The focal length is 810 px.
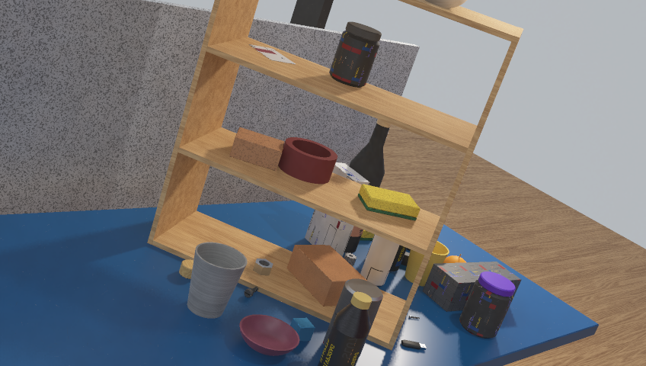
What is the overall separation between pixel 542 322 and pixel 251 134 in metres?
0.755

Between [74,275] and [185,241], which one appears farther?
[185,241]

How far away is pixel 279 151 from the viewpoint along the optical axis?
1.455 meters

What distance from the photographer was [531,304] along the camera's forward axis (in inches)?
70.88

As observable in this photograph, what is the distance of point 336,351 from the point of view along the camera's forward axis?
1.246 metres

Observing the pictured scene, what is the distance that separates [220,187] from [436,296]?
22.97 inches

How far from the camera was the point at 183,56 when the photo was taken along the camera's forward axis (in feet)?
5.459

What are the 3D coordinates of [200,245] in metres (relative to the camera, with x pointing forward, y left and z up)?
(1.319, 0.199, -0.102)

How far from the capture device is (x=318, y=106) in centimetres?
200.7

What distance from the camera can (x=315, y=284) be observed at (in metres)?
1.477

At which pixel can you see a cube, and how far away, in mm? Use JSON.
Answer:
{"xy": [303, 329], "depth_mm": 1328}

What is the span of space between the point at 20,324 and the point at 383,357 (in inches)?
23.21

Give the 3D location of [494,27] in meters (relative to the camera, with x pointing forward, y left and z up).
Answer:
(1.262, -0.268, 0.243)

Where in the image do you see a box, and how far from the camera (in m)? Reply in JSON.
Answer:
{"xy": [257, 149], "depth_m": 1.454}

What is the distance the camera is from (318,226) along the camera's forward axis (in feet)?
5.584

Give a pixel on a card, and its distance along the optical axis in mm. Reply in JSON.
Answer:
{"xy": [272, 54], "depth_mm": 1463}

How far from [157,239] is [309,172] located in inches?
12.11

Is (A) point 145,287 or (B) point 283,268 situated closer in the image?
(A) point 145,287

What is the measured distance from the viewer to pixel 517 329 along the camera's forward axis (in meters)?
1.655

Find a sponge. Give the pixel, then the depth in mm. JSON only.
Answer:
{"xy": [388, 202], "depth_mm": 1435}

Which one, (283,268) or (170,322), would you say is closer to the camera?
(170,322)
